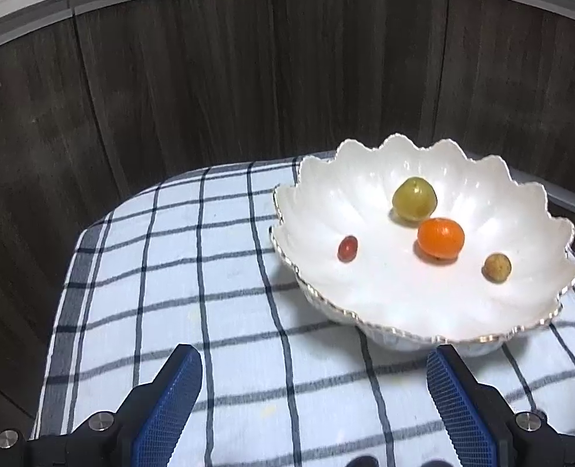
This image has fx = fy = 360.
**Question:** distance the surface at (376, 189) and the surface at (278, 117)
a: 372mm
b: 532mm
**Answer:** b

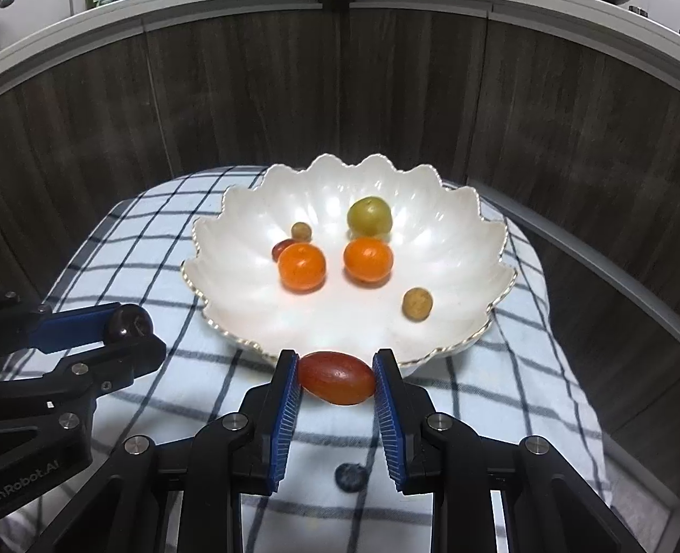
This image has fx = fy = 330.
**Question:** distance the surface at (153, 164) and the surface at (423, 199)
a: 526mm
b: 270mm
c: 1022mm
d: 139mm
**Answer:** a

